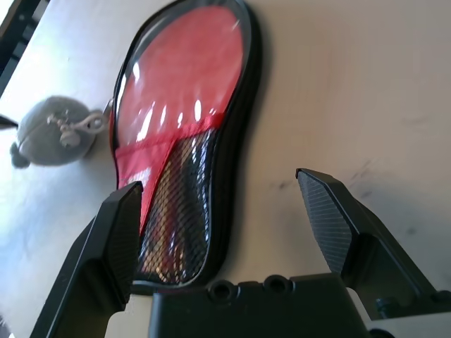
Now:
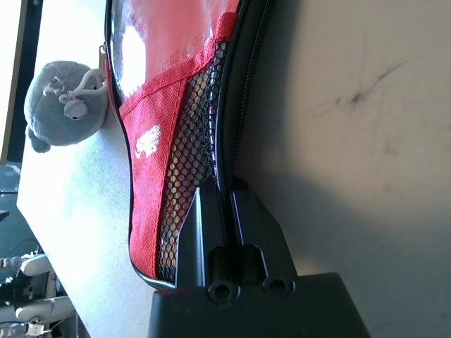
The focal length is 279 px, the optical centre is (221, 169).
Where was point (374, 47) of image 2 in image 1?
[293, 150]
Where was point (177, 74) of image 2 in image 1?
[169, 136]
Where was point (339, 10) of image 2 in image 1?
[278, 123]
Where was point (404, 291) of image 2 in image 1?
hidden
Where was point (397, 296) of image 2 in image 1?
hidden
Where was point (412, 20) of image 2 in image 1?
[312, 141]
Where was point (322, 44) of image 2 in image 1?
[265, 140]
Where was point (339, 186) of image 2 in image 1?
[262, 229]
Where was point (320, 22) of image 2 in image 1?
[267, 127]
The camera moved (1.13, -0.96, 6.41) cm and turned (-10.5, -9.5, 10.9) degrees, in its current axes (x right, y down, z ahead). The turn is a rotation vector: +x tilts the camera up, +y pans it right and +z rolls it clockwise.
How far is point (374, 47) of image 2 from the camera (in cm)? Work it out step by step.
Same point in image 1: (293, 150)
Lens distortion: small
Without the rotation = (293, 150) rotated by (10.5, 9.5, -10.9) degrees = (338, 75)
Disparity in x = 338 - 374 = -36 px
Pixels from centre = 338 - 221 = 117 px
Depth = (focal length * move right - pixels from centre * move ahead) / disparity = (279 * 1.13 - 117 * 6.41) / (-36) = (315.27 - 749.97) / (-36) = -434.7 / (-36) = 12.1 cm
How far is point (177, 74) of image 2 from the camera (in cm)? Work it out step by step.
Same point in image 1: (169, 136)
Lens distortion: small
Without the rotation = (169, 136) rotated by (10.5, 9.5, -10.9) degrees = (204, 90)
Disparity in x = 204 - 177 = 27 px
Pixels from centre = 204 - 221 = -17 px
Depth = (focal length * move right - pixels from centre * move ahead) / disparity = (279 * 1.13 - (-17) * 6.41) / 27 = (315.27 - (-108.97)) / 27 = 424.24 / 27 = 15.7 cm
